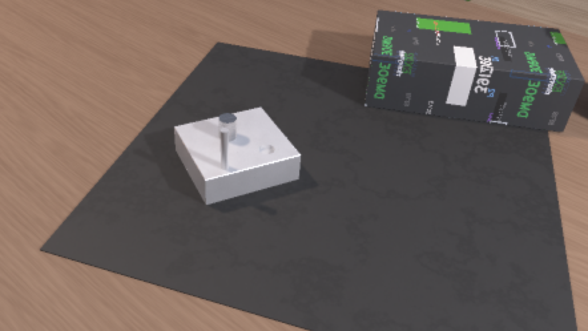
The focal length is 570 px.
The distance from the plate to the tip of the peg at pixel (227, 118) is 1.9cm.
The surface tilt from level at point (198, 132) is 0°.
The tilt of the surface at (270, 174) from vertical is 0°.
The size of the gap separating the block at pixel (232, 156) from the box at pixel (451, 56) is 11.9cm.
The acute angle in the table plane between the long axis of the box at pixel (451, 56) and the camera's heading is 84°.
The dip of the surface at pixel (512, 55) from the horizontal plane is 0°.
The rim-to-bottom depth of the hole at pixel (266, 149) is 0.4cm.
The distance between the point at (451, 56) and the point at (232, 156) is 24.7cm.
